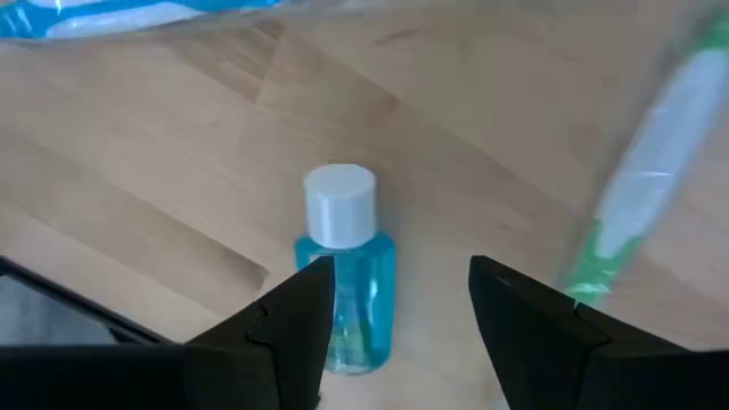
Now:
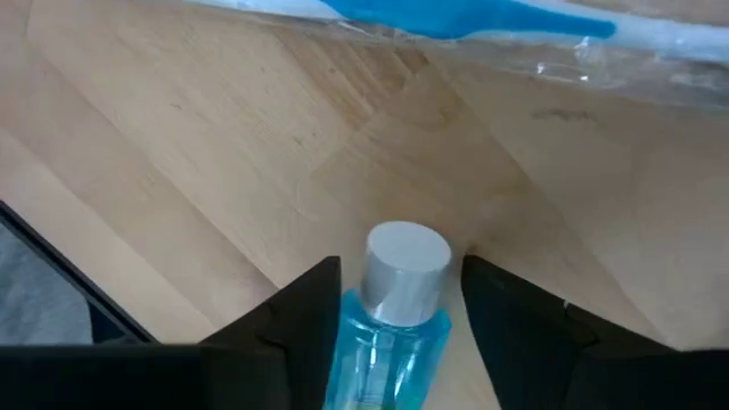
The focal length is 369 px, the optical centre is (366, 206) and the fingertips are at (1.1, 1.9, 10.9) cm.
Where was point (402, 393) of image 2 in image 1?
[374, 312]
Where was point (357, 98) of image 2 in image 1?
[244, 76]
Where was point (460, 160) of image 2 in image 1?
[338, 99]
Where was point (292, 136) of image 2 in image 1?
[210, 124]
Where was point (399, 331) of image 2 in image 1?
[351, 252]
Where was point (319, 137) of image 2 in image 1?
[230, 117]
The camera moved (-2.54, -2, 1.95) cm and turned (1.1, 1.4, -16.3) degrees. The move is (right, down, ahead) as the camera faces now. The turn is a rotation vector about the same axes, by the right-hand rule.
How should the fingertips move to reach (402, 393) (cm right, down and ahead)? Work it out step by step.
Match in image 1: (374, 312)
Lens distortion: small
Corrected for the turn = (374, 312) rotated by (-1.1, -1.4, 16.3) degrees = (334, 316)
Shift in y = 316 − 393 = -77 px
Pixels from centre = 316 − 206 = 110 px
Depth = (focal length × move down − pixels from centre × move ahead) ÷ shift = (369 × (-2) − 110 × 1.95) ÷ (-77) = (-738 − 214.5) ÷ (-77) = -952.5 ÷ (-77) = 12.4 cm
Right of the camera = (x − centre x) × depth ÷ focal length = (402 − 366) × 12.4 ÷ 369 = 1.2 cm
Down from the camera = (y − centre y) × depth ÷ focal length = (393 − 206) × 12.4 ÷ 369 = 6.3 cm
Offset = (right, down, depth) − fingertips = (1.2, 6.3, 12.4) − (1.1, 1.9, 10.9) = (0.1, 4.4, 1.5) cm
Between the fingers? no
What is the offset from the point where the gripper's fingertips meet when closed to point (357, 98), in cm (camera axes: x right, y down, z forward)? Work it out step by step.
Match in image 1: (244, 76)
Lens distortion: small
Corrected for the turn = (244, 76) rotated by (-1.1, -1.4, 16.3) degrees = (276, 53)
Shift in x = 276 − 357 = -81 px
Pixels from centre = 276 − 366 = -90 px
Depth = (focal length × move right − pixels from centre × move ahead) ÷ shift = (369 × (-2.54) − (-90) × 1.95) ÷ (-81) = (-937.26 − (-175.5)) ÷ (-81) = -761.76 ÷ (-81) = 9.4 cm
Right of the camera = (x − centre x) × depth ÷ focal length = (357 − 366) × 9.4 ÷ 369 = -0.2 cm
Down from the camera = (y − centre y) × depth ÷ focal length = (98 − 206) × 9.4 ÷ 369 = -2.8 cm
Offset = (right, down, depth) − fingertips = (-0.2, -2.8, 9.4) − (1.1, 1.9, 10.9) = (-1.3, -4.7, -1.5) cm
Between the fingers? no
